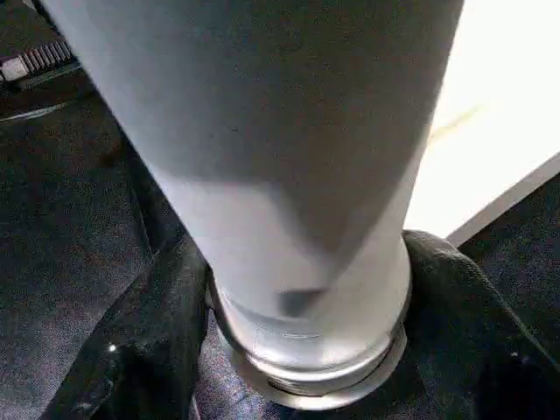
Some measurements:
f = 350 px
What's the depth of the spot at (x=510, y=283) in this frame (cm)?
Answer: 14.3
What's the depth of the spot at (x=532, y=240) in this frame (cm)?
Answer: 15.1
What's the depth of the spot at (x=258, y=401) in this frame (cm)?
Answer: 12.8
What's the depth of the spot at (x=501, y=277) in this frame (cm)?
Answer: 14.5
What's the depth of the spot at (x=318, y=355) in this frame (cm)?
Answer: 8.1
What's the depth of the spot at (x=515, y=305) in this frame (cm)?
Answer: 13.8
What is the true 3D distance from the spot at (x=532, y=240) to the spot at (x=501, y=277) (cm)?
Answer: 2.4
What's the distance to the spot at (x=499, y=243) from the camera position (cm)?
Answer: 15.2
